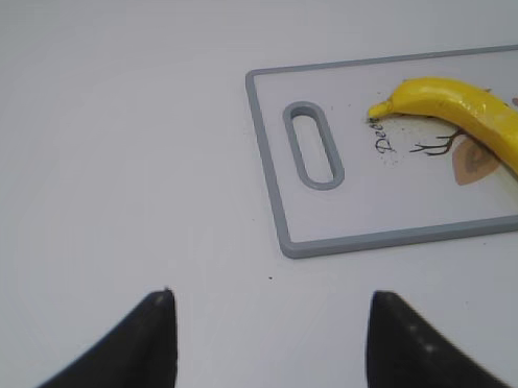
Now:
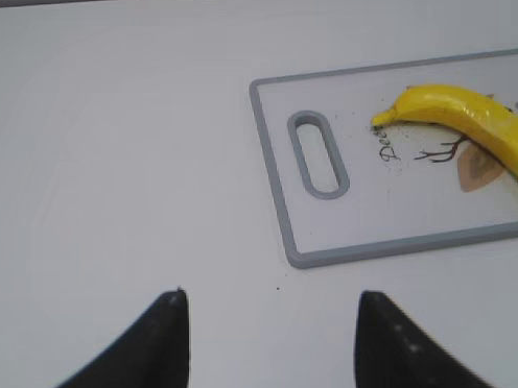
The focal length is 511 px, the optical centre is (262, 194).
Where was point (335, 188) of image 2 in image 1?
[330, 179]
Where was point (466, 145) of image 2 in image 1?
[462, 139]
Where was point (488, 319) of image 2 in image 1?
[481, 311]
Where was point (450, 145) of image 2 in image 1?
[446, 138]
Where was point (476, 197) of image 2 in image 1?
[472, 190]
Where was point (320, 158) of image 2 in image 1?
[315, 149]
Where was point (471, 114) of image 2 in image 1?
[468, 107]
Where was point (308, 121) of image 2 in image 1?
[304, 112]
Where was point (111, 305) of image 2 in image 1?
[101, 291]
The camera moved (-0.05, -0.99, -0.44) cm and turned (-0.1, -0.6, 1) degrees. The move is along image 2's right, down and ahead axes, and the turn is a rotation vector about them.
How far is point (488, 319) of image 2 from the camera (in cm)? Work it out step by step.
In image 1: (481, 311)
Lens distortion: small
Without the rotation = (481, 311) rotated by (0.1, 0.6, -1) degrees = (489, 307)
Shift in y = 307 - 319 = -12 px
Pixels from centre = 307 - 194 = 113 px
Depth = (focal length × move down - pixels from centre × move ahead) / shift = (511 × (-0.99) - 113 × (-0.44)) / (-12) = (-505.89 - (-49.72)) / (-12) = -456.17 / (-12) = 38.0 cm
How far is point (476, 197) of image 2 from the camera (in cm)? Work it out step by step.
In image 1: (472, 190)
Lens distortion: small
Without the rotation = (472, 190) rotated by (0.1, 0.6, -1) degrees = (478, 185)
Shift in y = 185 - 197 = -12 px
Pixels from centre = 185 - 194 = -9 px
Depth = (focal length × move down - pixels from centre × move ahead) / shift = (511 × (-0.99) - (-9) × (-0.44)) / (-12) = (-505.89 - 3.96) / (-12) = -509.85 / (-12) = 42.5 cm
